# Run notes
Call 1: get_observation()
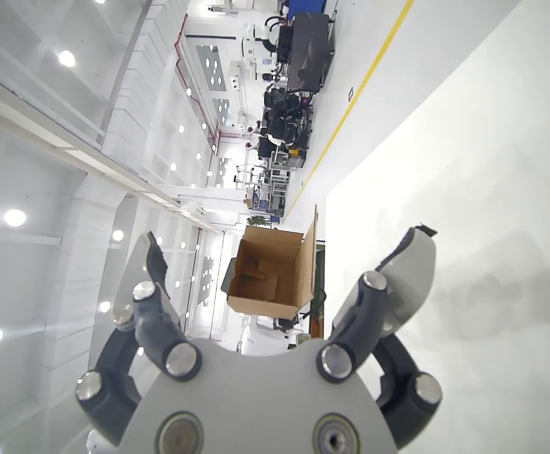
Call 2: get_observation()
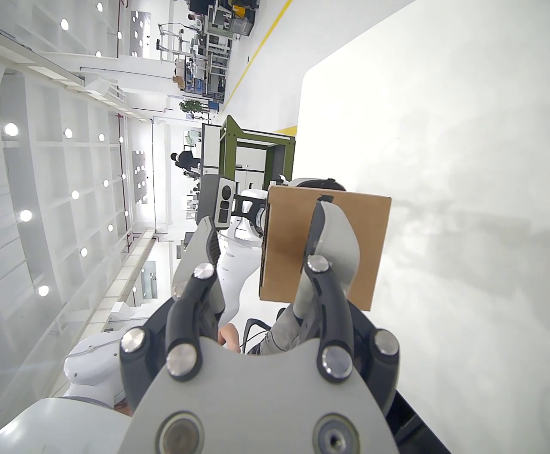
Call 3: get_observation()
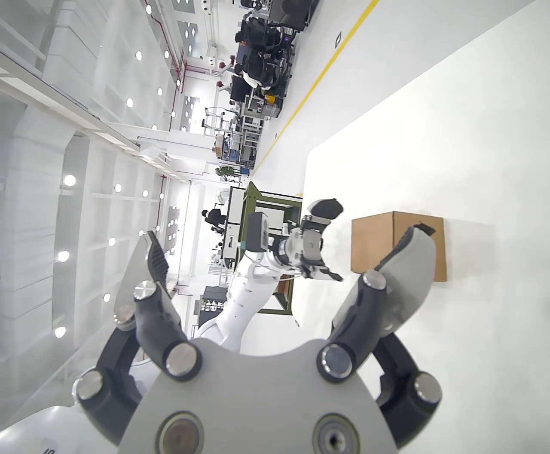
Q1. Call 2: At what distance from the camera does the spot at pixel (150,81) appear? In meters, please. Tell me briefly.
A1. Maybe 4.14 metres.

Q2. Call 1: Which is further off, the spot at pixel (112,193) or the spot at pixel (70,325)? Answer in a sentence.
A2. It would be the spot at pixel (112,193).

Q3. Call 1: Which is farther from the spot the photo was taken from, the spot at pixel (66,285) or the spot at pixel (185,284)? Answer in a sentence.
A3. I'd go with the spot at pixel (185,284).

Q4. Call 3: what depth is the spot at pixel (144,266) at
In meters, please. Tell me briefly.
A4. 0.09 metres or so.

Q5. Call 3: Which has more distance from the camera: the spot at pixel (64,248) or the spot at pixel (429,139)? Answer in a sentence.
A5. The more distant is the spot at pixel (64,248).

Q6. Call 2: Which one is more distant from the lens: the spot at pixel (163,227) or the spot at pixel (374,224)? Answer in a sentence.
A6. The spot at pixel (163,227) is deeper.

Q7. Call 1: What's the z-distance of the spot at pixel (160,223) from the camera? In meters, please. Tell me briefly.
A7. Estimated at 5.45 metres.

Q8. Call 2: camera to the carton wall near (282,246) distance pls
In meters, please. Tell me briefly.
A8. 0.16 metres.

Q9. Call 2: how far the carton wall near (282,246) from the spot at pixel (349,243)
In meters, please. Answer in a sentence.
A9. The distance is about 0.07 metres.

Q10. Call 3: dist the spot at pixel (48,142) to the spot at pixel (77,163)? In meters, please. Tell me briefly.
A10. Close to 0.62 metres.

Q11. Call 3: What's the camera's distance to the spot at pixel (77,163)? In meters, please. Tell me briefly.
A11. About 3.94 metres.

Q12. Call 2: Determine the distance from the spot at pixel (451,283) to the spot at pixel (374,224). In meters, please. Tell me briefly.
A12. Roughly 0.19 metres.

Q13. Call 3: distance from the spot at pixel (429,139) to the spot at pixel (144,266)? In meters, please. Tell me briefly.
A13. About 0.38 metres apart.

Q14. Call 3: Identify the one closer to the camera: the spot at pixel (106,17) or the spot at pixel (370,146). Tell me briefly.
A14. the spot at pixel (370,146)

